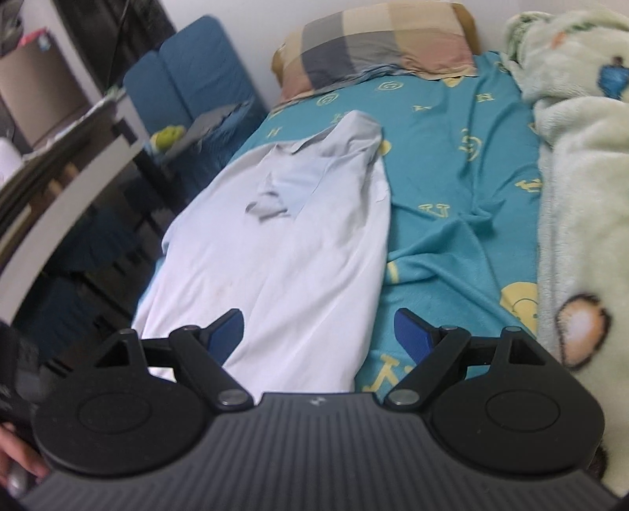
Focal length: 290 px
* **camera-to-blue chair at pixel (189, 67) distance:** 46 in
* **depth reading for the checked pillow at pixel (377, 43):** 32 in
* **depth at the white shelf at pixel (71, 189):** 22 in
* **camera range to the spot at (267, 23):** 41 in
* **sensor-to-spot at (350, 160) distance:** 18 in
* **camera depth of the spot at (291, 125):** 31 in
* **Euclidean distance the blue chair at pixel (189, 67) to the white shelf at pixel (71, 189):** 37 in
